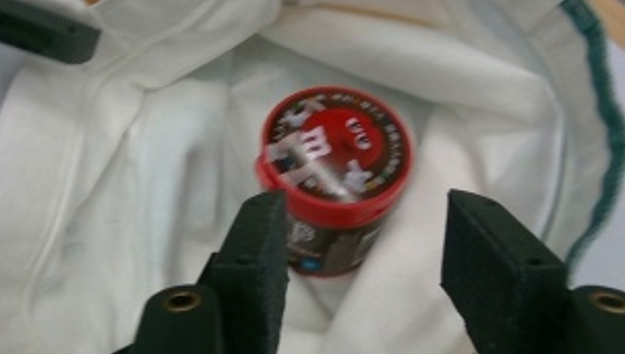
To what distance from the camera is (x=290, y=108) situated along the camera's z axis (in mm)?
194

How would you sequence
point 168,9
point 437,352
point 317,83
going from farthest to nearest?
point 317,83 > point 168,9 > point 437,352

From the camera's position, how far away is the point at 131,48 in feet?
0.767

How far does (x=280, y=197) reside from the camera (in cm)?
10.2

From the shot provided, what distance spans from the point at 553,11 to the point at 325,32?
11.6 centimetres

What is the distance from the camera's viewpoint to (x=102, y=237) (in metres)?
0.209

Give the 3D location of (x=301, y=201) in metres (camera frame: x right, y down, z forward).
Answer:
(-0.004, 0.010, 0.173)

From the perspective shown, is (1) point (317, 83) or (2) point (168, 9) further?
(1) point (317, 83)

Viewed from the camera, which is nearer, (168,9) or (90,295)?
(90,295)

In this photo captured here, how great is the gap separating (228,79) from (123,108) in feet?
0.212

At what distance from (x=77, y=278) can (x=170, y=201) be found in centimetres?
5.1

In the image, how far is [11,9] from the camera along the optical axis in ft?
0.603

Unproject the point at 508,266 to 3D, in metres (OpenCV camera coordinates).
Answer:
(0.032, 0.015, 0.072)

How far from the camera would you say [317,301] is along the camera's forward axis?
8.58 inches

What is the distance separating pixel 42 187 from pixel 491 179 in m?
0.205

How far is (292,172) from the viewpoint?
175mm

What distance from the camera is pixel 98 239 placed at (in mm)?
208

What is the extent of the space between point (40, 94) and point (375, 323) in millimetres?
180

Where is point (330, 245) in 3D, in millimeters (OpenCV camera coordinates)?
(8, 30, 197)

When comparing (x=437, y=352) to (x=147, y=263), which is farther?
(x=147, y=263)

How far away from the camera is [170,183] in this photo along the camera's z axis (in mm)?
210

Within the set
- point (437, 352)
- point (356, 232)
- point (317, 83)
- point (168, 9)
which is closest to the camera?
point (437, 352)

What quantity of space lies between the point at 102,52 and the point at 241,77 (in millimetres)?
85
